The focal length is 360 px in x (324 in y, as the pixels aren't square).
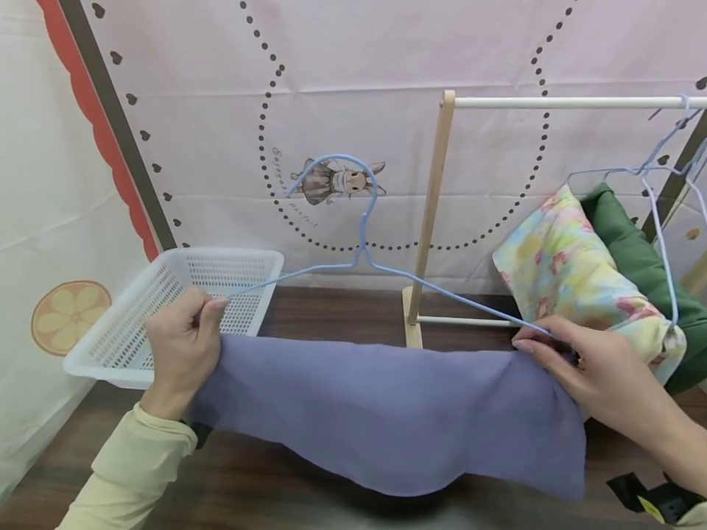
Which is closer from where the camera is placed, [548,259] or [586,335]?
[586,335]

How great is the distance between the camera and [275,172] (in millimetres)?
638

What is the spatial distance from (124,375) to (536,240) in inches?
29.55

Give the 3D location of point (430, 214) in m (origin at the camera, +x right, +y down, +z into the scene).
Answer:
(0.110, -0.079, 0.516)

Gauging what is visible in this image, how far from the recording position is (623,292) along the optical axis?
16.69 inches

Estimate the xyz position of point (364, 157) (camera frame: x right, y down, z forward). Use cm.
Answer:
(1.8, -20.7, 62.1)

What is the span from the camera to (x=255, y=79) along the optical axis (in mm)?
544

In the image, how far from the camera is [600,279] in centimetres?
45.7

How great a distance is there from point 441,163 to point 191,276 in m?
0.588

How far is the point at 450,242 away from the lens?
29.15 inches

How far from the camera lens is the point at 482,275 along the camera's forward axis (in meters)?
0.763

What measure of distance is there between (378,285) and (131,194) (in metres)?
0.511

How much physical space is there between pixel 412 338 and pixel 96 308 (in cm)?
54.4

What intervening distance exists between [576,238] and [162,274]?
0.748m

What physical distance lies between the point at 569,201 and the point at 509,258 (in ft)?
0.474

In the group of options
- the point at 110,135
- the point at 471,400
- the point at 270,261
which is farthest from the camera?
the point at 270,261

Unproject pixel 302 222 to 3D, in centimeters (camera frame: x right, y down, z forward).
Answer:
(-10.1, -9.4, 70.6)

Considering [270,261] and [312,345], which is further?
[270,261]

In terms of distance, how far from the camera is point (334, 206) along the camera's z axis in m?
0.685

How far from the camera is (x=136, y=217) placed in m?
0.665

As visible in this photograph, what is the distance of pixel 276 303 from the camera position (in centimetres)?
75.4

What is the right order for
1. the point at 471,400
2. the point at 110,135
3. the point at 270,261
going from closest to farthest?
the point at 471,400
the point at 110,135
the point at 270,261
